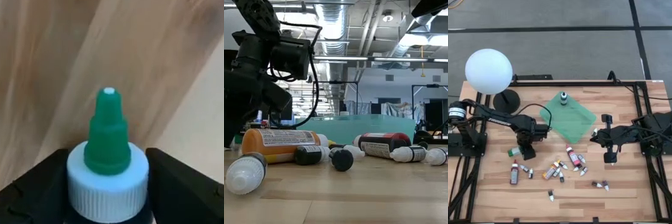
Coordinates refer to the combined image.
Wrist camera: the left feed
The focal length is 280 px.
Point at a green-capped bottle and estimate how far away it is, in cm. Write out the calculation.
Location: (106, 167)
Opposite edges: (68, 175), (147, 176)
Size in pixels = sqrt((147 - 68)^2 + (176 - 175)^2) = 79 px
Physical size: about 2.5 cm
Depth = focal length * physical size / size in pixels = 280 * 2.5 / 79 = 8.9 cm
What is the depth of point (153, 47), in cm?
9.2
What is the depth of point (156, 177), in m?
0.091
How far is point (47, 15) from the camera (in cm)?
8.2
